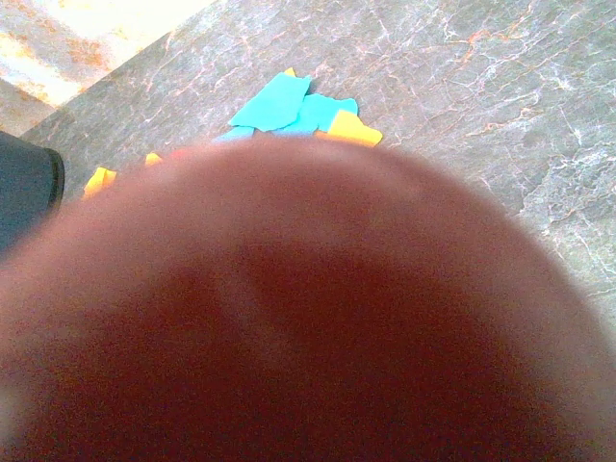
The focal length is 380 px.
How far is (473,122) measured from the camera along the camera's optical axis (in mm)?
281

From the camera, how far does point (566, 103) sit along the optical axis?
0.832 ft

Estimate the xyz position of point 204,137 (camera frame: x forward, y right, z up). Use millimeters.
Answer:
(428, -122, 103)

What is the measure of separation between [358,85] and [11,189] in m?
0.471

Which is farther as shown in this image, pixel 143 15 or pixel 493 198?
pixel 143 15

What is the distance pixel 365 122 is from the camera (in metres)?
0.328

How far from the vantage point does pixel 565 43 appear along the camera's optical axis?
0.872 feet

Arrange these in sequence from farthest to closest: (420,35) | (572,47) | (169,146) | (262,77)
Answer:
(169,146) → (262,77) → (420,35) → (572,47)

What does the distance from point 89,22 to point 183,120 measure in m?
0.238

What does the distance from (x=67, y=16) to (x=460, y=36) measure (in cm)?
52.5

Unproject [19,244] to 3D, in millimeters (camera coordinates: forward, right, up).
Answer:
(510, -400, -23)

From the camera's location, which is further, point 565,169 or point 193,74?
point 193,74

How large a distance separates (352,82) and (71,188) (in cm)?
43.8

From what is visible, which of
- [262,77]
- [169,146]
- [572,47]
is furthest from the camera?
[169,146]

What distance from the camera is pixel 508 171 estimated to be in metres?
0.259

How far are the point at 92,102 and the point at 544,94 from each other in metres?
0.614

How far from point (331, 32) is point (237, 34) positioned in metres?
0.140

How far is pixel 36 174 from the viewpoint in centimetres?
52.4

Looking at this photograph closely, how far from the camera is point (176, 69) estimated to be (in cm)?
50.0

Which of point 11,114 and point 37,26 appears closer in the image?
point 37,26

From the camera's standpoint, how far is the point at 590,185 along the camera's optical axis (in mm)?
233

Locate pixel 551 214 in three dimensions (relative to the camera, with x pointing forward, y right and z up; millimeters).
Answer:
(238, 153, 9)

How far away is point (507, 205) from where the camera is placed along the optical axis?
0.826 feet
